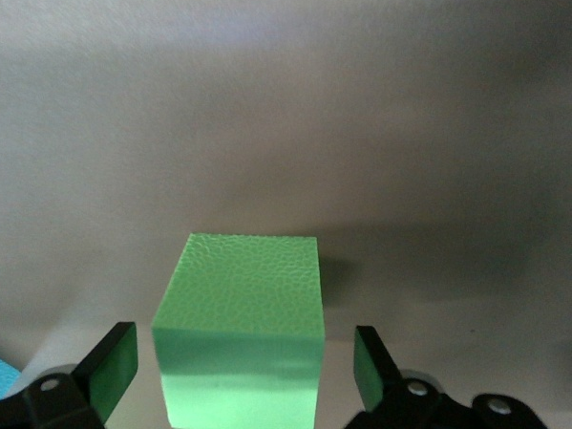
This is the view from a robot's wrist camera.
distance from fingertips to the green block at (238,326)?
~0.042 m
